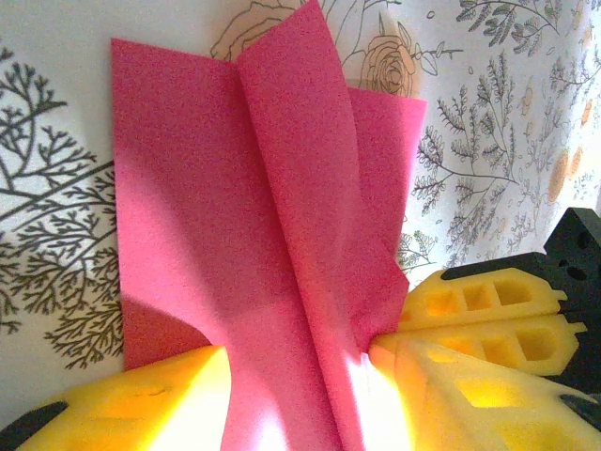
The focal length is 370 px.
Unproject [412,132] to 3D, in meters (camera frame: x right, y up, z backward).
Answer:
(0.036, 0.031, -0.120)

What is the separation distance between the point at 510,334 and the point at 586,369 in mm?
20

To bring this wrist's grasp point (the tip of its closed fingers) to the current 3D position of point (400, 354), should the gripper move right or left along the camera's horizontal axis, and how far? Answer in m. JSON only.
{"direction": "right", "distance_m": 0.021}

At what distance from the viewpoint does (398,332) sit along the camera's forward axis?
130mm

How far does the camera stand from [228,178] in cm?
8.1

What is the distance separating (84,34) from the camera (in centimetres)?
5.8

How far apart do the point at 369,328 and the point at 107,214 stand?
9.1 centimetres

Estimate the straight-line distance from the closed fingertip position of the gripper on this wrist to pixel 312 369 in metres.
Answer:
0.025

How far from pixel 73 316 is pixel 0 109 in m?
0.037

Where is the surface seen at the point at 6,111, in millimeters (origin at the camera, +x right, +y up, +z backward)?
(-44, 17, -54)

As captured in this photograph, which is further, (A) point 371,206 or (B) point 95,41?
(A) point 371,206

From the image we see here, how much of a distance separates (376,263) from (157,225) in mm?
71

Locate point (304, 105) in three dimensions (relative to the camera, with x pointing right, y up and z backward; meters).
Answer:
(0.000, 0.027, -0.082)

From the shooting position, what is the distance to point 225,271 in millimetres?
86

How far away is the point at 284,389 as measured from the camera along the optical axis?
110mm

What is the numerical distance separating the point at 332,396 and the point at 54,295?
8.8 cm

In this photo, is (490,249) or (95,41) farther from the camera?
(490,249)

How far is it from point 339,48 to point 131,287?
0.247 feet

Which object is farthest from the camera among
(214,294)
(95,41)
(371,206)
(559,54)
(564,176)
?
(564,176)

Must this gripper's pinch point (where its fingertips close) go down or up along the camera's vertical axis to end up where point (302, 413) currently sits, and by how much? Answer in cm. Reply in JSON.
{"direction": "down", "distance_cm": 2.7}

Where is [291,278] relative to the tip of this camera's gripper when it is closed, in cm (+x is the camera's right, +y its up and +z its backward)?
(-0.5, 2.0, -0.6)

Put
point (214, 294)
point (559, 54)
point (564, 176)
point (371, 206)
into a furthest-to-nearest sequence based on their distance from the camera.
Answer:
1. point (564, 176)
2. point (559, 54)
3. point (371, 206)
4. point (214, 294)

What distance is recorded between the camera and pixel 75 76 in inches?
2.29

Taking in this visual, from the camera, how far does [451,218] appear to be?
162 mm

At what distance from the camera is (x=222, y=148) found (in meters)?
0.078

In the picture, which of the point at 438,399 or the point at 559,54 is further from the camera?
the point at 559,54

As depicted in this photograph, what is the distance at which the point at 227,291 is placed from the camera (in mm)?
88
